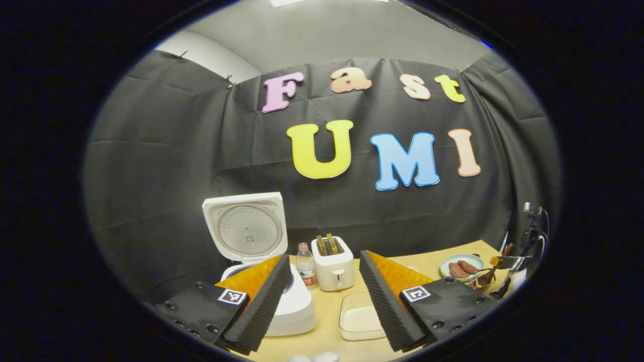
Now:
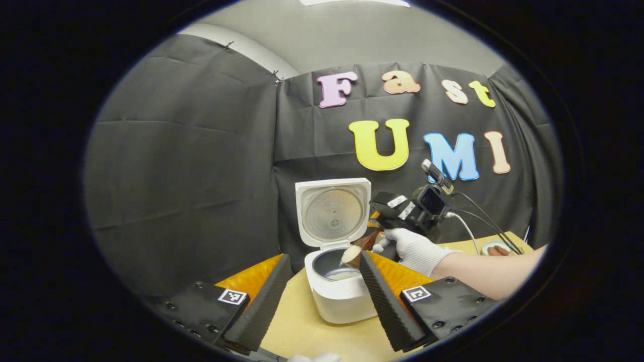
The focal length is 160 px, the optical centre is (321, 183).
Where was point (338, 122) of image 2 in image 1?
[278, 127]
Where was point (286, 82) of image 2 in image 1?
[236, 87]
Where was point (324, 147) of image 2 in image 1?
[262, 155]
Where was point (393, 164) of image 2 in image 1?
[333, 171]
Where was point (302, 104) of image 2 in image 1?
[246, 109]
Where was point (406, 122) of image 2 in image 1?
[350, 124]
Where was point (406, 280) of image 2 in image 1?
on the gripper
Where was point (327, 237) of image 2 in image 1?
[246, 252]
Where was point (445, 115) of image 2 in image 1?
[398, 114]
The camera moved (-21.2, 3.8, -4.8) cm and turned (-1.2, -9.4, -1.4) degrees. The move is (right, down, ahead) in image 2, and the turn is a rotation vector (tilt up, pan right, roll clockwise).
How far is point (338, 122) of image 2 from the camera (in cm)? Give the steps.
In image 1: (278, 127)
Lens distortion: too large to triangulate
Depth by eye ~ 95.0 cm
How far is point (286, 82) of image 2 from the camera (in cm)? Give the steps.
In image 1: (236, 87)
Lens distortion: too large to triangulate
Depth by eye ~ 108.4 cm
